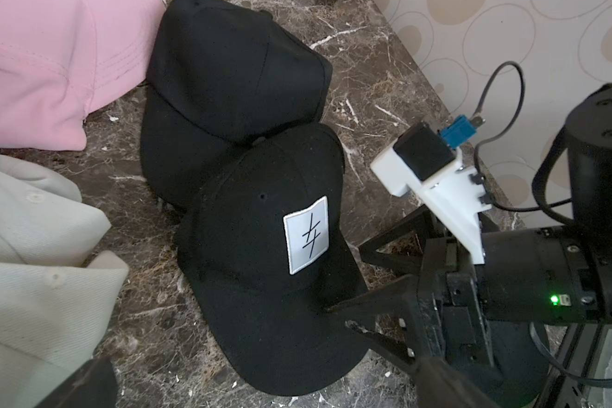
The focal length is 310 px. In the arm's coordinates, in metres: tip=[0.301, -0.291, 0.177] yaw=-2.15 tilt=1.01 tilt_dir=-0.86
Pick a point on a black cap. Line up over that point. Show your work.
Black cap: at (259, 230)
Spot straight below the gripper: (170, 371)
Offset right in the image ≈ 0.041 m
Offset up in the image ≈ 0.087 m
Image right, in the arm's axes = (cos(yaw), sin(yaw)) = (cos(-2.15), sin(-2.15)) = (-0.547, -0.837)
Image up, in the arm's axes = (-sin(yaw), cos(yaw)) = (0.837, -0.547)
Move = offset right × image right + offset up × image up = 0.041 × (-0.547, -0.837) + 0.087 × (0.837, -0.547) = (0.050, -0.082) m
Goal = tip + move = (0.301, -0.291) + (0.050, -0.082) = (0.351, -0.373) m
Length of the move = √(0.050² + (-0.082)²) = 0.096 m
Lined up already (within 0.02 m)? 0.096 ≥ 0.02, so no
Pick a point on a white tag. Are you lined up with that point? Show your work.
White tag: at (305, 223)
Spot straight below the gripper: (170, 371)
Offset right in the image ≈ 0.080 m
Offset up in the image ≈ 0.097 m
Image right, in the arm's axes = (cos(yaw), sin(yaw)) = (cos(-2.15), sin(-2.15)) = (-0.547, -0.837)
Image up, in the arm's axes = (-sin(yaw), cos(yaw)) = (0.837, -0.547)
Move = offset right × image right + offset up × image up = 0.080 × (-0.547, -0.837) + 0.097 × (0.837, -0.547) = (0.037, -0.120) m
Goal = tip + move = (0.301, -0.291) + (0.037, -0.120) = (0.338, -0.411) m
Length of the move = √(0.037² + (-0.120)²) = 0.126 m
Lined up (within 0.02 m)? 0.126 ≥ 0.02, so no
